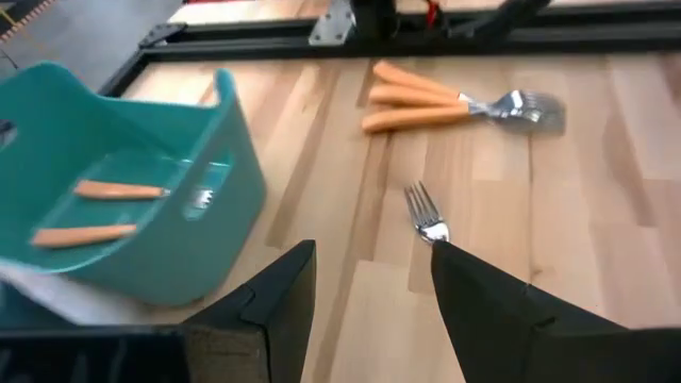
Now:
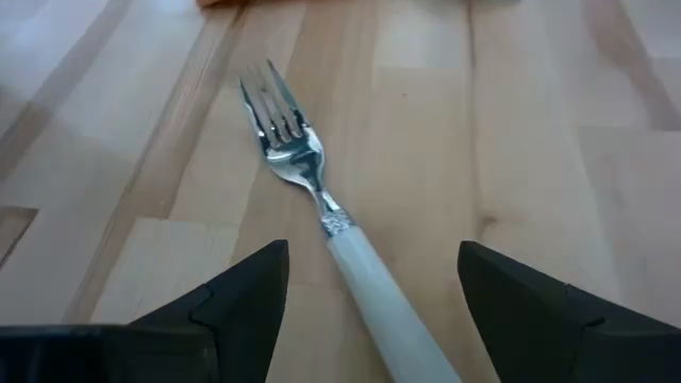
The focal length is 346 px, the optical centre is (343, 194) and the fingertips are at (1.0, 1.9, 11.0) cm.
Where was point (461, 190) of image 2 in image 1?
[522, 255]
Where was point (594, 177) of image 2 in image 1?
[598, 250]
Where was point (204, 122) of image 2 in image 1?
[382, 210]
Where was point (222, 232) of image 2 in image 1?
[401, 271]
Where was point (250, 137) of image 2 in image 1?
[409, 219]
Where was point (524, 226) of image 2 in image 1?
[557, 276]
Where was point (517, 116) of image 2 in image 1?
[556, 213]
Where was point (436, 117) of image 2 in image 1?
[509, 213]
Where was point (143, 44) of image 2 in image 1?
[336, 158]
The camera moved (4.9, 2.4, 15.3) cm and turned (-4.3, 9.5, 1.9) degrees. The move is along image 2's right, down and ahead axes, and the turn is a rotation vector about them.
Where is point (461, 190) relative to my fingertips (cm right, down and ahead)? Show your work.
Match in image 1: (522, 255)
Lens distortion: small
Without the rotation = (522, 255) rotated by (4.3, -9.5, -1.9) degrees = (454, 221)
Disparity in y = 221 − 190 = 31 px
Pixels from centre = 221 − 194 = 27 px
Depth = (focal length × move down − pixels from centre × move ahead) / disparity = (346 × 2.4 − 27 × 15.3) / 31 = (830.4 − 413.1) / 31 = 417.3 / 31 = 13.5 cm
Right of the camera = (x − centre x) × depth / focal length = (461 − 343) × 13.5 / 346 = 4.6 cm
Down from the camera = (y − centre y) × depth / focal length = (190 − 194) × 13.5 / 346 = -0.2 cm
From the fingertips = (right, down, depth) − fingertips = (4.6, -0.2, 13.5) − (1.0, 1.9, 11.0) = (3.6, -2.1, 2.5) cm
Between the fingers? no
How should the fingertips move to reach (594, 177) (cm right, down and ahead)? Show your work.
Match in image 1: (598, 250)
Lens distortion: small
Without the rotation = (598, 250) rotated by (4.3, -9.5, -1.9) degrees = (518, 213)
Disparity in x = 518 − 594 = -76 px
Pixels from centre = 518 − 343 = 175 px
Depth = (focal length × move right − pixels from centre × move ahead) / disparity = (346 × 4.9 − 175 × 15.3) / (-76) = (1695.4 − 2677.5) / (-76) = -982.1 / (-76) = 12.9 cm
Right of the camera ≈ 9.5 cm
Down from the camera ≈ -0.7 cm
From the fingertips = (right, down, depth) − fingertips = (9.5, -0.7, 12.9) − (1.0, 1.9, 11.0) = (8.5, -2.6, 1.9) cm
Between the fingers? no
